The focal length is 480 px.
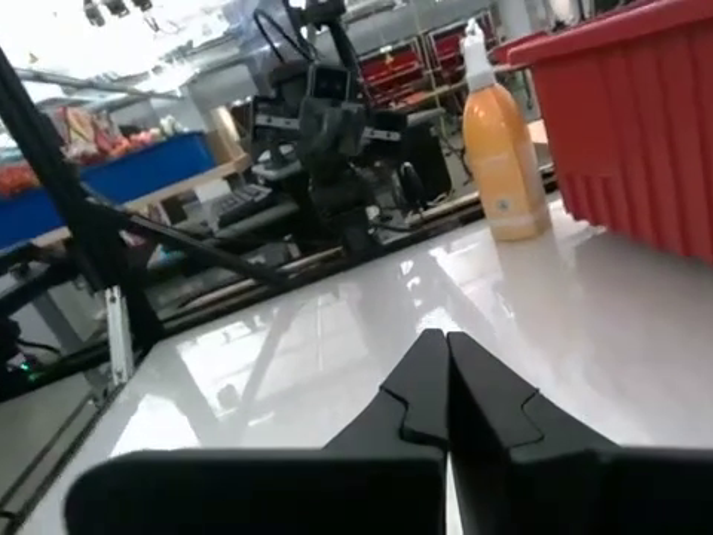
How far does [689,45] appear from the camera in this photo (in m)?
0.307

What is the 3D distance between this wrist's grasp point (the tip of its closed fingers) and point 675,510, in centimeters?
7.5

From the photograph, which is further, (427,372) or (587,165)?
(587,165)

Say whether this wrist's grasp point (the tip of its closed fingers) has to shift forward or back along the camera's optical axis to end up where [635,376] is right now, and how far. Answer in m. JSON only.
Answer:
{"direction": "forward", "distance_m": 0.210}

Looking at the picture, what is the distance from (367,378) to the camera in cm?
44.9

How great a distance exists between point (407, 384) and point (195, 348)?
2.257 ft

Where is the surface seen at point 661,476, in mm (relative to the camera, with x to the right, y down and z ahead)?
(22, 15, 33)

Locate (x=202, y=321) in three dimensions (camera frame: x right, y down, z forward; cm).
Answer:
(-25.1, 9.0, 81.3)

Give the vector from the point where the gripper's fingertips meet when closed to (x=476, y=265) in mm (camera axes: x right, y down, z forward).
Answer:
(131, -22, 483)

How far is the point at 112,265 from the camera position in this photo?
2.529ft

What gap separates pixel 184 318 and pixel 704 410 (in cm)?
72.6

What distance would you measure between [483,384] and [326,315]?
56.6cm

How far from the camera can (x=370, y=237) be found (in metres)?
0.779

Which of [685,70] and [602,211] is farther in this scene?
[602,211]

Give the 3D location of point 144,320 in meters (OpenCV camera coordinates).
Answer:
(-0.339, 0.085, 0.802)

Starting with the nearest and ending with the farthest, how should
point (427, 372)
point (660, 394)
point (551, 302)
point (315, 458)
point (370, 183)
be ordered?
point (315, 458), point (427, 372), point (660, 394), point (551, 302), point (370, 183)

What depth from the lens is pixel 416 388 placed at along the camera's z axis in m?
0.074

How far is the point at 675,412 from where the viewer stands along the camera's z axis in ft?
0.915

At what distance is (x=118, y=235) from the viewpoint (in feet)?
2.548

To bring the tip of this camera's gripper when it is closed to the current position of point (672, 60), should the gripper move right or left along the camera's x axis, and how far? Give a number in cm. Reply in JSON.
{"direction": "right", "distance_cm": 20.8}

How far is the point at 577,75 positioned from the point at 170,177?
1519 mm

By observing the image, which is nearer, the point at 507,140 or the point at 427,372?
the point at 427,372

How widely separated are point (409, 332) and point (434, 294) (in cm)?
7.9

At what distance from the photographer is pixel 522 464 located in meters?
0.054

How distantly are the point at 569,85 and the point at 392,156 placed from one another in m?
0.230

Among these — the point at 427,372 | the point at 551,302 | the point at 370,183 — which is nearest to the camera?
the point at 427,372

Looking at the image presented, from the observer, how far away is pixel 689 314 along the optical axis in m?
0.349
